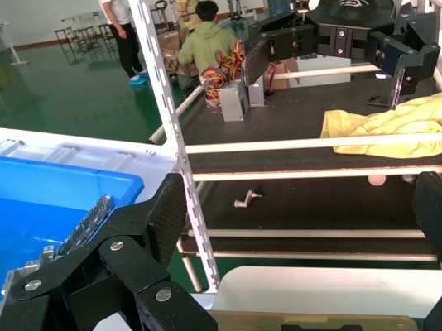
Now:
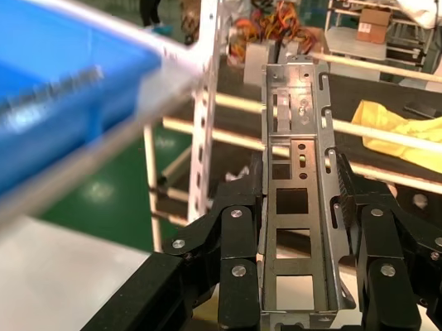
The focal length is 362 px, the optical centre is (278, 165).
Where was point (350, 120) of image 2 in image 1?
[319, 132]
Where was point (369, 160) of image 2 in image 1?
[341, 164]
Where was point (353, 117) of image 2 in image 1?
[322, 128]
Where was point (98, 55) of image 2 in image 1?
[107, 187]
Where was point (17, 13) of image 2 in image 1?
[53, 177]
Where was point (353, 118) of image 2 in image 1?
[322, 129]
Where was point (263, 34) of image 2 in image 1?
[229, 76]
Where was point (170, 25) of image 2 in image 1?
hidden
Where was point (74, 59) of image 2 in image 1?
[93, 193]
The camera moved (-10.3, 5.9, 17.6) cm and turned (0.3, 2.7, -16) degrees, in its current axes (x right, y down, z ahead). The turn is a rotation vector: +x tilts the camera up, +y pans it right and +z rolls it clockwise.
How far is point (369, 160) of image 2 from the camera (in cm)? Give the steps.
Same point in image 1: (341, 164)
Lens distortion: small
Corrected for the turn = (341, 164) rotated by (-0.3, -2.7, 16) degrees = (321, 181)
Shift in x = 321 - 369 = -48 px
Pixels from centre = 321 - 278 = 43 px
Depth = (focal length * move right - pixels from centre * move ahead) / shift = (362 * (-10.3) - 43 * 17.6) / (-48) = (-3728.6 - 756.8) / (-48) = -4485.4 / (-48) = 93.4 cm
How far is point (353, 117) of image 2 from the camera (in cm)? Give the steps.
Same point in image 1: (322, 128)
Lens distortion: small
Corrected for the turn = (322, 128) rotated by (-0.3, -2.7, 16) degrees = (313, 141)
Shift in x = 313 - 353 = -40 px
Pixels from centre = 313 - 278 = 35 px
Depth = (focal length * move right - pixels from centre * move ahead) / shift = (362 * (-10.3) - 35 * 17.6) / (-40) = (-3728.6 - 616) / (-40) = -4344.6 / (-40) = 108.6 cm
